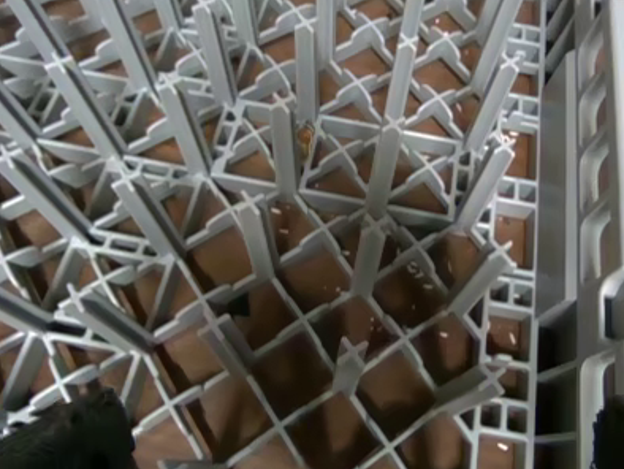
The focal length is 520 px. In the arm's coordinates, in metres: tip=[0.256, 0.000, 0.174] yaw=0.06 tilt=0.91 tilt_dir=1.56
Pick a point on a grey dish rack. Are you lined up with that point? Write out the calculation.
Grey dish rack: at (317, 205)
Spot straight below the gripper: (328, 461)
Error right in the picture ≈ -0.011 m
Error up in the picture ≈ 0.140 m
Picture right, in the arm's axes = (cos(yaw), sin(yaw)) = (cos(0.06), sin(0.06)) = (0.998, 0.060)
Picture up, in the arm's axes = (-sin(yaw), cos(yaw)) = (-0.060, 0.998)
Move = error right × picture right + error up × picture up = -0.011 × (0.998, 0.060) + 0.140 × (-0.060, 0.998) = (-0.019, 0.139) m
Goal = tip + move = (0.256, 0.000) + (-0.019, 0.139) = (0.237, 0.139) m
Distance to move = √((-0.019)² + 0.139²) = 0.140 m
Lined up (within 0.02 m)? 0.140 ≥ 0.02, so no
